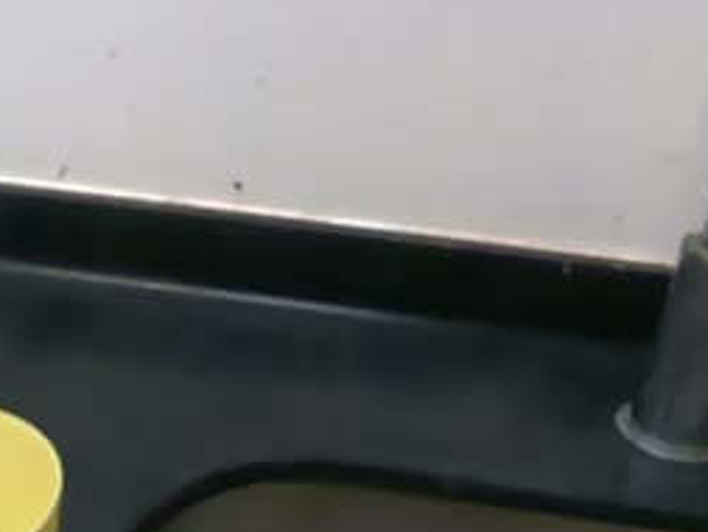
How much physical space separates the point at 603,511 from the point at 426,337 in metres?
0.14

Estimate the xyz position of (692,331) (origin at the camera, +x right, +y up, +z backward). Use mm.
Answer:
(138, -27, -390)

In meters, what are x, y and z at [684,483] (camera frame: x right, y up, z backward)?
(0.137, -0.091, -0.394)

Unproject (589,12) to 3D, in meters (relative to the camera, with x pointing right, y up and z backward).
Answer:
(0.110, 0.119, -0.450)

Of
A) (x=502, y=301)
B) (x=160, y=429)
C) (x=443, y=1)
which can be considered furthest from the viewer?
(x=502, y=301)

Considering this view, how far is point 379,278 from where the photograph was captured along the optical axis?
49.5 centimetres

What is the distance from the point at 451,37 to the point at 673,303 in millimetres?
165

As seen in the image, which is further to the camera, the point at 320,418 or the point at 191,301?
the point at 191,301

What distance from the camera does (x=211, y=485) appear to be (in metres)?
0.35

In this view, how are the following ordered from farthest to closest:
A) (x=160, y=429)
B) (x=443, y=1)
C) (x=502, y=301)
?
1. (x=502, y=301)
2. (x=443, y=1)
3. (x=160, y=429)

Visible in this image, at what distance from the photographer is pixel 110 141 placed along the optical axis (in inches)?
19.22

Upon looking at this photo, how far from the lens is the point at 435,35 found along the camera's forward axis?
0.46 m

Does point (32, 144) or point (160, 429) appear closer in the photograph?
point (160, 429)

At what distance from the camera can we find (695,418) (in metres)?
0.41

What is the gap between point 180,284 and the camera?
50.2 centimetres

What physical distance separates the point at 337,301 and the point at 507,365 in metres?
0.10

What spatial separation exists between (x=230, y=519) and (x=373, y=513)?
0.06 meters

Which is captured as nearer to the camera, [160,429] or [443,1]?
[160,429]

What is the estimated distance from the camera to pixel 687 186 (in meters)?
0.48

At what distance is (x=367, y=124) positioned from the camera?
47.8 centimetres

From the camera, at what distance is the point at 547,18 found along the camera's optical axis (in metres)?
0.45

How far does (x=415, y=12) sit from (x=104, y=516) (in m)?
0.28

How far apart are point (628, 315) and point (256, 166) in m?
0.21
